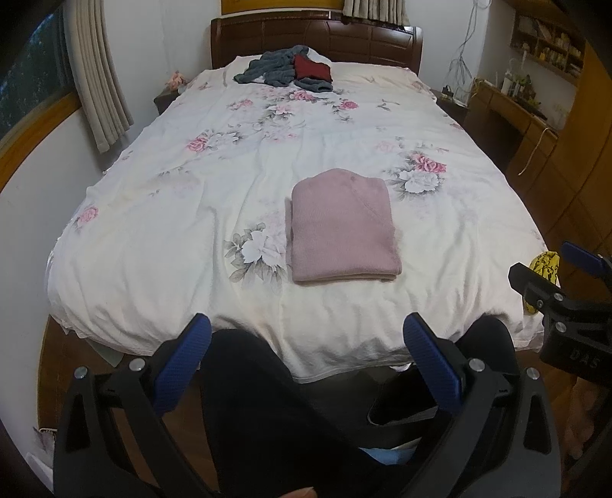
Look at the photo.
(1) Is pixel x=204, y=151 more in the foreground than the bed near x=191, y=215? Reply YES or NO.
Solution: NO
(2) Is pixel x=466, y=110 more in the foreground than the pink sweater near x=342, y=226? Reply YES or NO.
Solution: NO
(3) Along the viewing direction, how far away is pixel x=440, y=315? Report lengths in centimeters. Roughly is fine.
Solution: 42 cm
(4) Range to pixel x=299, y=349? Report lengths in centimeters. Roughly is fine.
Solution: 41 cm
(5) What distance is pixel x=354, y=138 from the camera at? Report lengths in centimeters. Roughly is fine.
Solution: 80 cm
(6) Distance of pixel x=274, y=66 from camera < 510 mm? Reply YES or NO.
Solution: NO
